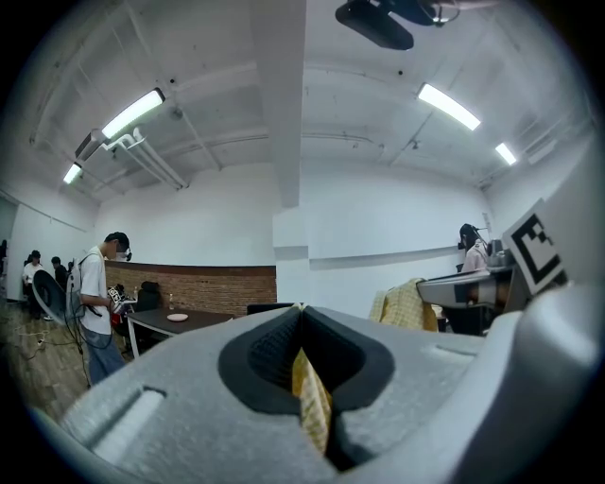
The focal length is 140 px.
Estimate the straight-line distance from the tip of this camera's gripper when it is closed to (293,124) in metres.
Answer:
0.97

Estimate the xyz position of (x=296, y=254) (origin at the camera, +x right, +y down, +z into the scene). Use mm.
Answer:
(-90, 183, 1723)

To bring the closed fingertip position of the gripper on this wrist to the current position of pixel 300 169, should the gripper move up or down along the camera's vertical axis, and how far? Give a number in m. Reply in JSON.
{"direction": "up", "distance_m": 0.651}

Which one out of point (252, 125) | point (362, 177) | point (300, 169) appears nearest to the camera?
point (300, 169)

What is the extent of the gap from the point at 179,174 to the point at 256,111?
1870 millimetres

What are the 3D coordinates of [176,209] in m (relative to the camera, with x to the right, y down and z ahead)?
(-2.156, -0.515, 1.911)

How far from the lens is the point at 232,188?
2040mm

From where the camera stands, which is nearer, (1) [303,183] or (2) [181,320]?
(2) [181,320]

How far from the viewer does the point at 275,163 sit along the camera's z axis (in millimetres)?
1044

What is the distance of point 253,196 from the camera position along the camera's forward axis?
202.9cm

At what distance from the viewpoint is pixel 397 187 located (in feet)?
7.15

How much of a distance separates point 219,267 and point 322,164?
226.2cm

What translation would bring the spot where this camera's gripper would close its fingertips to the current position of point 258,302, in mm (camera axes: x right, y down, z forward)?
(-622, 795, 1688)

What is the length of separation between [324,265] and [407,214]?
167.7 cm

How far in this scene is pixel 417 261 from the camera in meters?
1.98

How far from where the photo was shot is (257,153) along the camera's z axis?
1988 mm

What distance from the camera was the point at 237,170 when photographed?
83.48 inches

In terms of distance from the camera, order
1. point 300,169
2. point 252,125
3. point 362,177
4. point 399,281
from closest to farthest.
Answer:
point 300,169 → point 252,125 → point 399,281 → point 362,177

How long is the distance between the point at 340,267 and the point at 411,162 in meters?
2.46

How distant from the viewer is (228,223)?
1918mm

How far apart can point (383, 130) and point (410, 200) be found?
1.27 metres

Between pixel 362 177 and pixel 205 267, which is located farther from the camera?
pixel 362 177

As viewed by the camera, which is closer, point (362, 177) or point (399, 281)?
point (399, 281)

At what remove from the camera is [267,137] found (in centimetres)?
172.8

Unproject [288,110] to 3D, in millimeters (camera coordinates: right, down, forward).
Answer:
(-83, -722, 628)

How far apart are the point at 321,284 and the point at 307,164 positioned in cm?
185.1

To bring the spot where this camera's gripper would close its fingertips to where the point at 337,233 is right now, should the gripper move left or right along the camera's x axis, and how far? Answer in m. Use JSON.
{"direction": "right", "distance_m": 0.465}
